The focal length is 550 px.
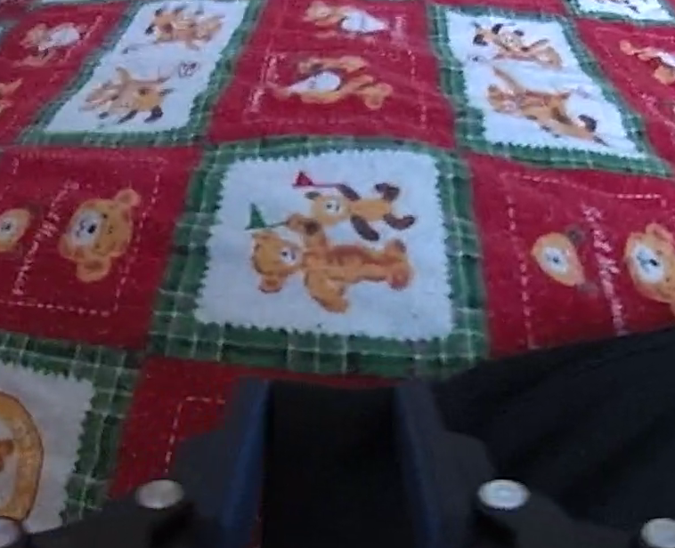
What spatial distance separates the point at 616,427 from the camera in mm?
117

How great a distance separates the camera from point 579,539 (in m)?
0.07

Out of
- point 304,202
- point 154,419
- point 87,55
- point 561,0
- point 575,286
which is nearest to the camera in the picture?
point 154,419

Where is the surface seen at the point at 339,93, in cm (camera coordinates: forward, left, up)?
(22.3, -0.1, 7.6)

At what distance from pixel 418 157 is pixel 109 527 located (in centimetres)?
16.2

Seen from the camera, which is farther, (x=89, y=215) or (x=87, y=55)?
(x=87, y=55)

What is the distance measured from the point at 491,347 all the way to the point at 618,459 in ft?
0.16

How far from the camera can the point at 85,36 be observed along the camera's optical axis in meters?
0.28

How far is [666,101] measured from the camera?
0.766 feet

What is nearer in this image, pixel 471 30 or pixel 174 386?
pixel 174 386

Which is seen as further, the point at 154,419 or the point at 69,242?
the point at 69,242

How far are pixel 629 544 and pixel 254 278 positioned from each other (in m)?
0.12

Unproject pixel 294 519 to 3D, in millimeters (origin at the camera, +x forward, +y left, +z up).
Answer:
(109, 9, -53)

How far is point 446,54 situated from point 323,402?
196 millimetres

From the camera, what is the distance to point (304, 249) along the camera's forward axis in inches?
6.59

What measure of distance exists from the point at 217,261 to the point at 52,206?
0.244 feet

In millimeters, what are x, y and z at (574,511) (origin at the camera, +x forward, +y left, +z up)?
(107, -54, -54)

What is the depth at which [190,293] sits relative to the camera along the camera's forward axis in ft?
0.52

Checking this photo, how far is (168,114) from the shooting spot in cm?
21.7

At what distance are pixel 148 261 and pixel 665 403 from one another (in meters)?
0.16

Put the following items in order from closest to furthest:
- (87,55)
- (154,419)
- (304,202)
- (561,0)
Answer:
(154,419)
(304,202)
(87,55)
(561,0)

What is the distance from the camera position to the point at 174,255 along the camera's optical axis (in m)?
0.17

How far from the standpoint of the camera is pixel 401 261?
6.45 inches
